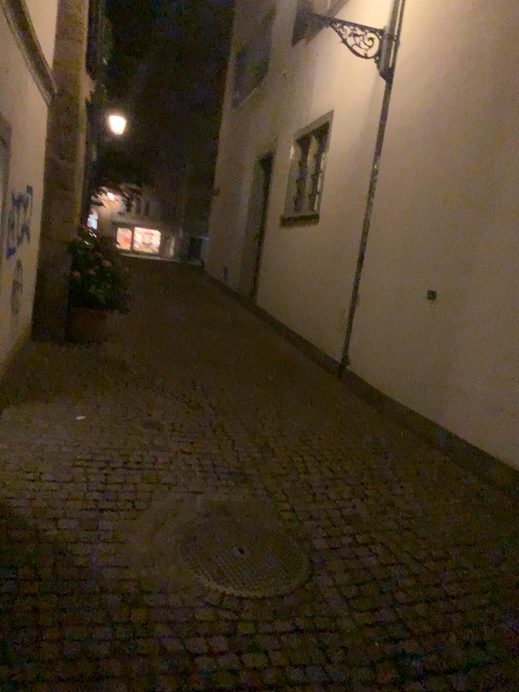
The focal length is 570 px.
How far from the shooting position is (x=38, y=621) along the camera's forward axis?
2236 millimetres

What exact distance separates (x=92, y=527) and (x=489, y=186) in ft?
11.9

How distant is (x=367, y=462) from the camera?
14.1 ft

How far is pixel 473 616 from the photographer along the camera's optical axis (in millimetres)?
2643

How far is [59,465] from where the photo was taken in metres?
3.56

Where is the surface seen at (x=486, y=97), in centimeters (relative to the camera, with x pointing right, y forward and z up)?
(176, 443, 186)

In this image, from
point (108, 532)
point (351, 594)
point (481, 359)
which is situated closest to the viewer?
point (351, 594)

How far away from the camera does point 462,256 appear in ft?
15.0

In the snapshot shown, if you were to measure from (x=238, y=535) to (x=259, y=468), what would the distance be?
93 centimetres

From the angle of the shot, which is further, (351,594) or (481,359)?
(481,359)

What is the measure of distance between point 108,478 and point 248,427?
1.54 meters

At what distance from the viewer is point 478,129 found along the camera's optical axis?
4.50 m

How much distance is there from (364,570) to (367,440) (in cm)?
184

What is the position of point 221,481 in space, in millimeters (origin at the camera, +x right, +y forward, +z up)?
(-241, 3752, -934)

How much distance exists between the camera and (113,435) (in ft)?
13.6

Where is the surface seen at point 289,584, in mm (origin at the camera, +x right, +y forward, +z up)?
(149, 2785, -1192)

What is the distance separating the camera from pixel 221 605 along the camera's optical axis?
2.55 m

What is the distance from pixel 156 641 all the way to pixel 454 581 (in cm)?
154

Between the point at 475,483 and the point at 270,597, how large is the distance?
2.00 m

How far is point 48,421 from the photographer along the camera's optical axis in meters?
4.18

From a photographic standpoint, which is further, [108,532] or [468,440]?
[468,440]

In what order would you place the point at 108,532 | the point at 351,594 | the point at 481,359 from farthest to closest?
the point at 481,359 → the point at 108,532 → the point at 351,594
